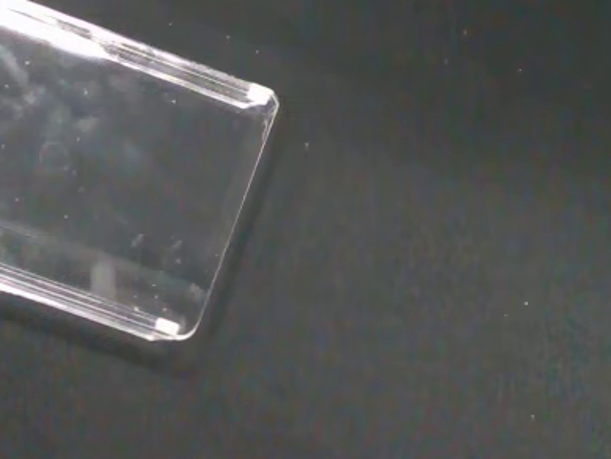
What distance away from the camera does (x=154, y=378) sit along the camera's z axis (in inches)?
11.25

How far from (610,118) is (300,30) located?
12.1 centimetres

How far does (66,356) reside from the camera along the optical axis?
0.28m

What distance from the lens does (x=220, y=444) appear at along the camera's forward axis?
0.28 m

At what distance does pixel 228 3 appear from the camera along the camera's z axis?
1.146ft

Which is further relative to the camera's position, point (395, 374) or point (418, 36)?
point (418, 36)

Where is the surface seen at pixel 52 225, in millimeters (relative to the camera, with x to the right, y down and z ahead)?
(-78, -1, 296)

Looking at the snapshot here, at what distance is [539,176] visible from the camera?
346 mm

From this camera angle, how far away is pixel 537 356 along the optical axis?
1.035ft

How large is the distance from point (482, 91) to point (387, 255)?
8.1 cm

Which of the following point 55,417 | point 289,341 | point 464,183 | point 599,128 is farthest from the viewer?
point 599,128

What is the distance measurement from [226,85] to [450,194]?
8.6 centimetres

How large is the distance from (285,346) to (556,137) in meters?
0.13

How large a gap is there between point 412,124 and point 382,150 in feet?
0.05

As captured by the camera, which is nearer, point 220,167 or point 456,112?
point 220,167

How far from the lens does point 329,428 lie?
291 mm

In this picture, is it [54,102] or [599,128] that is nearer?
[54,102]

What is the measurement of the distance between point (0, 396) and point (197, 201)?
0.08 m

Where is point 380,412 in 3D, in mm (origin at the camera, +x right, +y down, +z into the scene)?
(23, 56, 296)

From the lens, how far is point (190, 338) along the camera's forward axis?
293 mm

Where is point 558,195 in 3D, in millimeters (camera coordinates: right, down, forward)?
(90, -12, 344)

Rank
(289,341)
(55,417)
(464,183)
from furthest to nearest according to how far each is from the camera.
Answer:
(464,183), (289,341), (55,417)

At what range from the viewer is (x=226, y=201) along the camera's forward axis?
1.023 feet
